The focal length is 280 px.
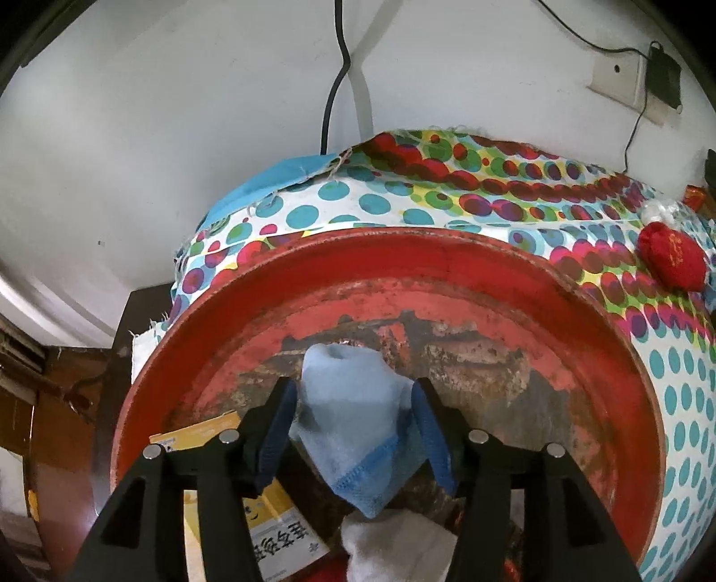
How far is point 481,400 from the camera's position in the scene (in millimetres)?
133

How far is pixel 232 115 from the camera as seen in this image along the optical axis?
205 mm

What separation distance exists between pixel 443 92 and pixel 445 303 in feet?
0.667

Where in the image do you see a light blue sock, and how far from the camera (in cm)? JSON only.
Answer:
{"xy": [354, 421], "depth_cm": 10.3}

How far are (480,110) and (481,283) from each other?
7.50 inches

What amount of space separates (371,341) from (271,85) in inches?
9.57

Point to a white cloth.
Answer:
[394, 546]

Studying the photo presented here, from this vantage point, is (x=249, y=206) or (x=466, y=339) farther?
(x=249, y=206)

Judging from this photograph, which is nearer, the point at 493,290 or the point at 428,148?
the point at 493,290

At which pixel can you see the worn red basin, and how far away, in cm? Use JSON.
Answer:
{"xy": [447, 251], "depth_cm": 15.1}

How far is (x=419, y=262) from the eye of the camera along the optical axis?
0.539 ft

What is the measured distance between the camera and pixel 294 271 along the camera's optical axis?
16.7 cm

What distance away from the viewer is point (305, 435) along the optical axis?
10.6cm

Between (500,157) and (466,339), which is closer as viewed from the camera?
(466,339)

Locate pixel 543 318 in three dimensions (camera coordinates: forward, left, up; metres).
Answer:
(0.140, -0.117, -0.006)

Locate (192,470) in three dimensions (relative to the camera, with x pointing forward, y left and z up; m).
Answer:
(0.062, 0.049, -0.049)

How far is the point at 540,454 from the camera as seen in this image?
6.1 cm

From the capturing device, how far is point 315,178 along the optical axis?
0.681 feet

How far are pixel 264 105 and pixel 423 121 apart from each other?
0.513 ft

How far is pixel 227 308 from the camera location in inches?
6.30
